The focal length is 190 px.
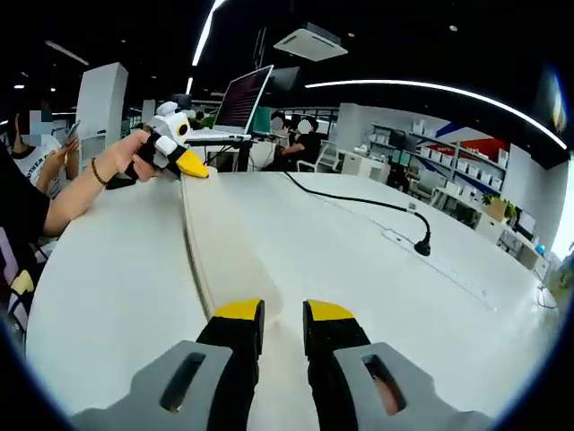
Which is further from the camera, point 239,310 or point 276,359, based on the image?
point 276,359

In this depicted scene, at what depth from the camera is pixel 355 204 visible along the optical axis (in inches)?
18.97

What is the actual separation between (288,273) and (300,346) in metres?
0.090

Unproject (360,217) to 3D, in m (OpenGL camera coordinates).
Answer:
(0.164, -0.006, -0.395)

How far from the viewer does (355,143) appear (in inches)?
191.57

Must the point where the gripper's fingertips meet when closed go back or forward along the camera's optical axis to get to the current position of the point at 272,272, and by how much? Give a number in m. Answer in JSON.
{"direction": "forward", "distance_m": 0.073}

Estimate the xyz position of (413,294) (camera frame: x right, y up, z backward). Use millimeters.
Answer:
(162, -101, -186)

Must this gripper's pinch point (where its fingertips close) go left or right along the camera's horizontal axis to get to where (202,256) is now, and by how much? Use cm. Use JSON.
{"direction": "left", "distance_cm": 7.6}

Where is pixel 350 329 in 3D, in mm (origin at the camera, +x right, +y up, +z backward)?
(30, -53, -71)

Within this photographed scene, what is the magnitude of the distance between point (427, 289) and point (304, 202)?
1.003 feet

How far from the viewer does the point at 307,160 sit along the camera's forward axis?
7.166ft

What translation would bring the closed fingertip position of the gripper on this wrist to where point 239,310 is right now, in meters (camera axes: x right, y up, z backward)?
(-0.036, 0.005, 0.039)

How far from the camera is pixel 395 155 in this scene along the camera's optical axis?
10.354 feet

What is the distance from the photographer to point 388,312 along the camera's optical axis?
16.0 centimetres

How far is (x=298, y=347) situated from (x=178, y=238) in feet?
0.644

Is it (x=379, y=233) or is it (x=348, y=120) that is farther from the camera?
(x=348, y=120)

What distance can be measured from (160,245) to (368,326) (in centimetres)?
25.1

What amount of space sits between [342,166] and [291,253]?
3.300 metres

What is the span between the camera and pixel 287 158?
2092 mm

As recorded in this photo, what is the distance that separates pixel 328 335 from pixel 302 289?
11.7cm

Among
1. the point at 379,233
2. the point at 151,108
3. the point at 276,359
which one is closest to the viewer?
the point at 276,359

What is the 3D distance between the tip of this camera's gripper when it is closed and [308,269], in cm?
8.8

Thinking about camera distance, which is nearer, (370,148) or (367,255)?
(367,255)

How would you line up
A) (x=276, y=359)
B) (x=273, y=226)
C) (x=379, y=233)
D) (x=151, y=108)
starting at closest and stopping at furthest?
1. (x=276, y=359)
2. (x=273, y=226)
3. (x=379, y=233)
4. (x=151, y=108)

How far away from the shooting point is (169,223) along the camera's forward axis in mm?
249

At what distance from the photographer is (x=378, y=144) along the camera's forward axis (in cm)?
433.6

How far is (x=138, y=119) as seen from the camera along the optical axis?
3.727 meters
